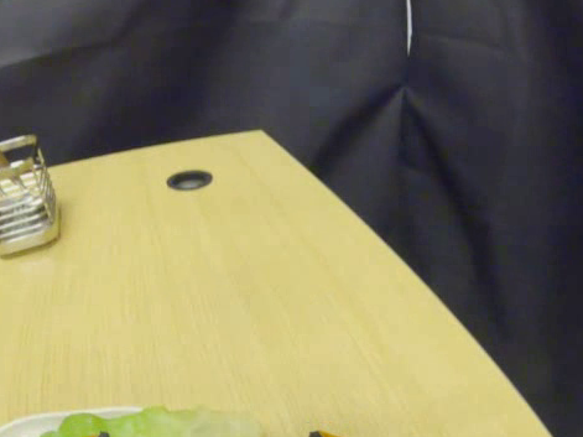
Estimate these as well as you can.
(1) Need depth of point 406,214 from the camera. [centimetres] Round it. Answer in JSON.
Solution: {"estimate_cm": 83}
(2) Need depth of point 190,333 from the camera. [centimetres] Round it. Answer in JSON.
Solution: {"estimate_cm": 25}
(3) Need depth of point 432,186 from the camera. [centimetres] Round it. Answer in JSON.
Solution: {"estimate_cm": 74}
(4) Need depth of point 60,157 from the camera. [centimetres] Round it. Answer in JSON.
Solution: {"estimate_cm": 64}
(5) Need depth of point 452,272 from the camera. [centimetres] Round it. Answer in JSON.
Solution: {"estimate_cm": 73}
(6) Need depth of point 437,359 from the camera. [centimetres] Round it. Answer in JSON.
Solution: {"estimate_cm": 24}
